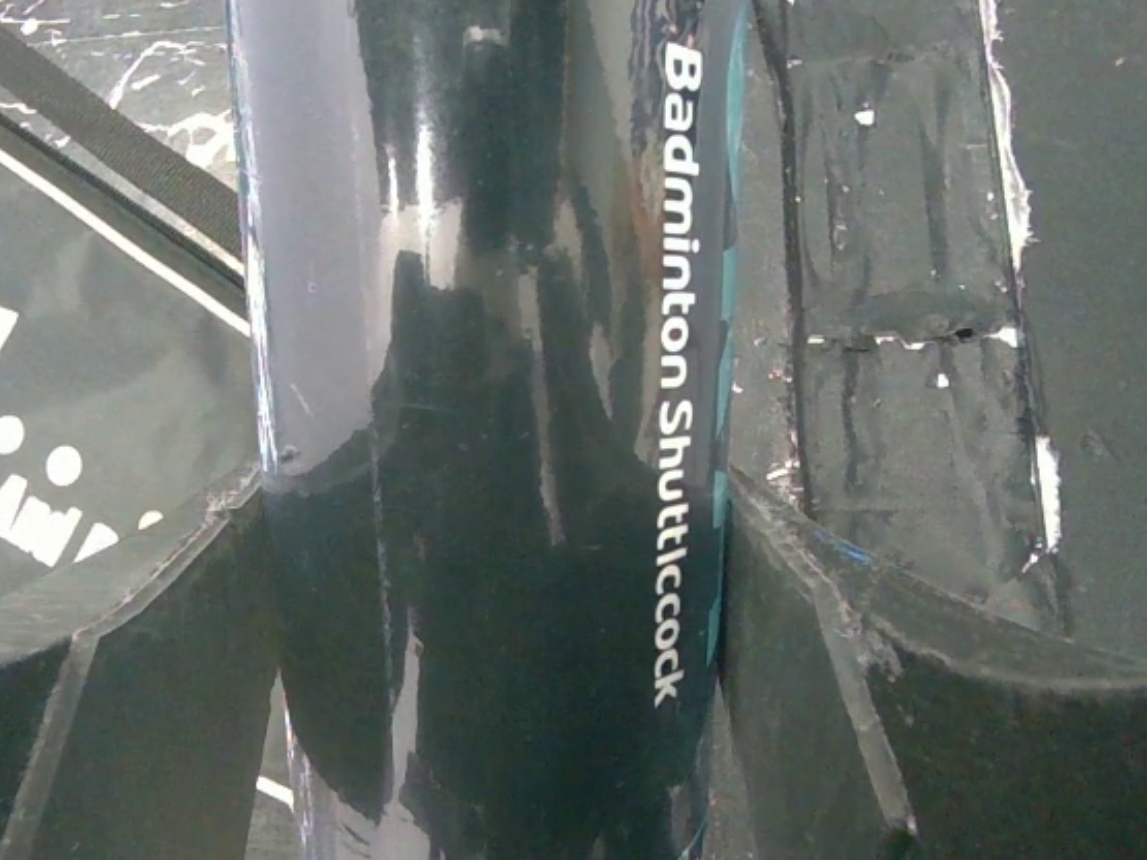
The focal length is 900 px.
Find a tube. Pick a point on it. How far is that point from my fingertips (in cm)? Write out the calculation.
Where the fingertips would meet: at (499, 479), depth: about 14.9 cm
Tube: at (488, 13), depth: about 8.8 cm
Forward = object depth - fingertip depth = 8.8 - 14.9 = -6.1 cm
Right of the fingertips: about 0.0 cm
Down from the fingertips: about -5.3 cm
Distance = sqrt(forward^2 + right^2 + down^2) = sqrt((-6.1)^2 + 0.0^2 + (-5.3)^2) = 8.1 cm
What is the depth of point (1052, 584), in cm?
24.1
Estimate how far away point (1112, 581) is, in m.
0.238
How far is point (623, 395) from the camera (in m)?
0.098
